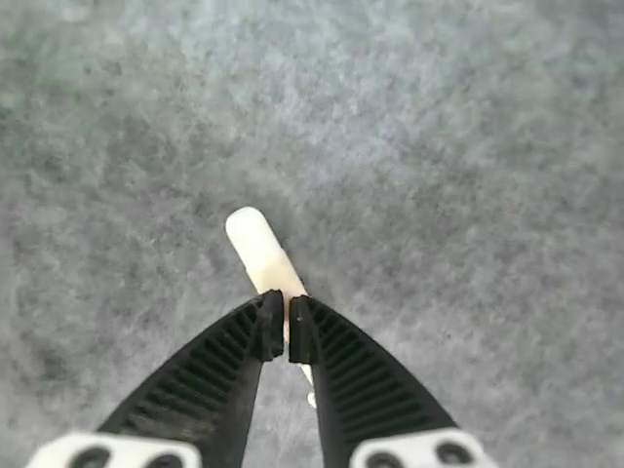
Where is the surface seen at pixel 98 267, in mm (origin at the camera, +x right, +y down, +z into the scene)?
(-63, 9, 125)

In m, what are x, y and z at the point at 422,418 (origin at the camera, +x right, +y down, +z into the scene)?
(0.019, 0.035, 0.084)

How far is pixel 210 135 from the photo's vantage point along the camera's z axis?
0.11 m

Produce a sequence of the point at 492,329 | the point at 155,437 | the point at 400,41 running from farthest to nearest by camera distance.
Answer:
1. the point at 492,329
2. the point at 400,41
3. the point at 155,437

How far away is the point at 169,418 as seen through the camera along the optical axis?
3.25 inches

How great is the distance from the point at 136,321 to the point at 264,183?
58mm

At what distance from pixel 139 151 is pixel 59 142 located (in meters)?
0.02

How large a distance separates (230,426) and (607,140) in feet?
0.38

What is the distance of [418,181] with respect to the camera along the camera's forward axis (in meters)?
0.12

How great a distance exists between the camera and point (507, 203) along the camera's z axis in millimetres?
121

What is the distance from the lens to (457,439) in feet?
0.25

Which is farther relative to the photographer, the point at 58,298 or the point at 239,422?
the point at 58,298

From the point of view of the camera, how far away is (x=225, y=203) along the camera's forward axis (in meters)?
0.12

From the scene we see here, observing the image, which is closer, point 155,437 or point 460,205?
point 155,437

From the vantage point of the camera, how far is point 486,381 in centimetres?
14.1

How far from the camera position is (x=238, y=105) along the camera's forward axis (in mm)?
111

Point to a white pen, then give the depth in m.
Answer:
[258, 249], 0.120 m
